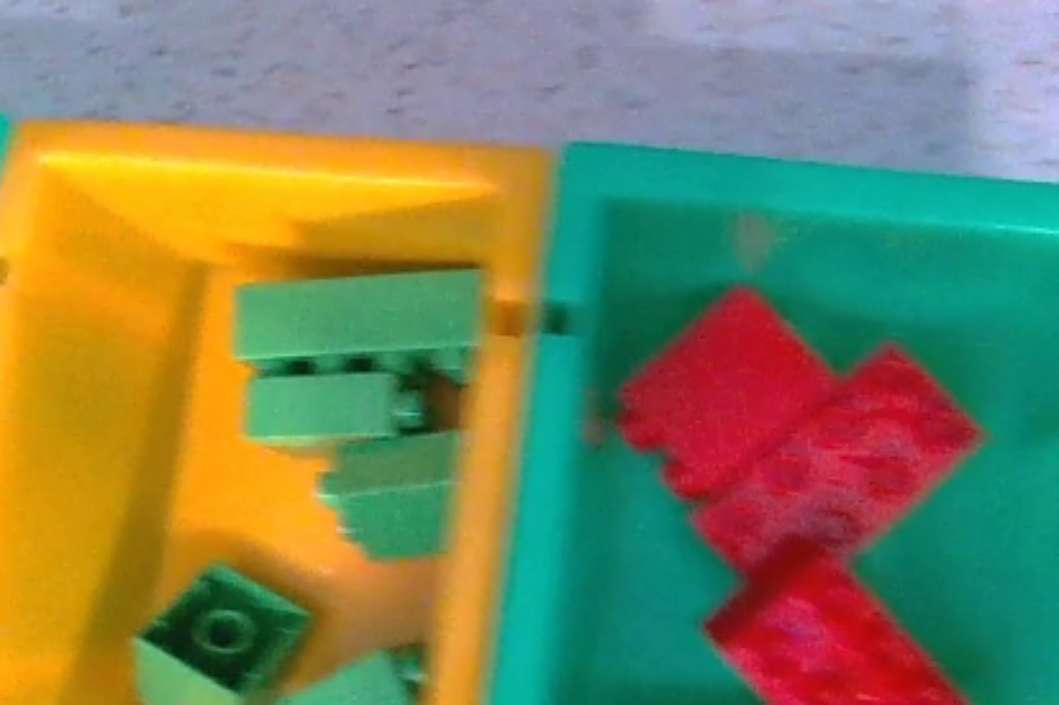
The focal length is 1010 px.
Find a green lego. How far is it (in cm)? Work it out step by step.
Position in the image: (208, 657)
Opposite edges: (157, 621), (272, 682)
Size in pixels = sqrt((272 - 157)^2 + (682 - 621)^2) = 130 px
Real size: about 3.4 cm
Depth = focal length * real size / size in pixels = 1010 * 3.4 / 130 = 26.4 cm
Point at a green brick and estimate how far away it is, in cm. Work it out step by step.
Position in the image: (296, 408)
Opposite edges: (246, 412), (425, 401)
Size in pixels = sqrt((425 - 246)^2 + (412 - 401)^2) = 179 px
Real size: about 4.4 cm
Depth = focal length * real size / size in pixels = 1010 * 4.4 / 179 = 24.8 cm
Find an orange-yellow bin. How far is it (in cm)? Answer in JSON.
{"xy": [101, 470], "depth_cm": 25.4}
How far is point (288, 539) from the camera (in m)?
0.273
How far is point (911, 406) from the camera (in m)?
0.230
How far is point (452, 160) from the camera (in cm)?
20.0
